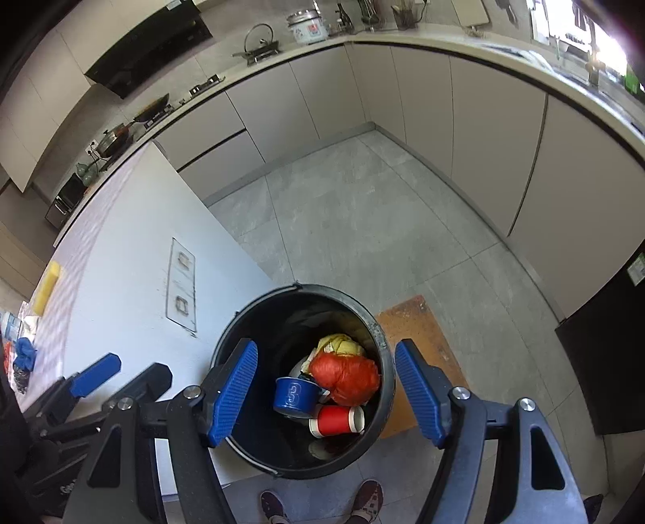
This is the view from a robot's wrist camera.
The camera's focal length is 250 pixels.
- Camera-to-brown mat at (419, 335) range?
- About 0.485 m.
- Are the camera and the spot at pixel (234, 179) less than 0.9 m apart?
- No
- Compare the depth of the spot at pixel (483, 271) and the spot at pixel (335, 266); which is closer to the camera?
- That's the spot at pixel (483, 271).
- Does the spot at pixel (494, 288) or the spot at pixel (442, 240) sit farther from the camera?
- Looks like the spot at pixel (442, 240).
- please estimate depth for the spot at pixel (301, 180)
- About 1.591 m.
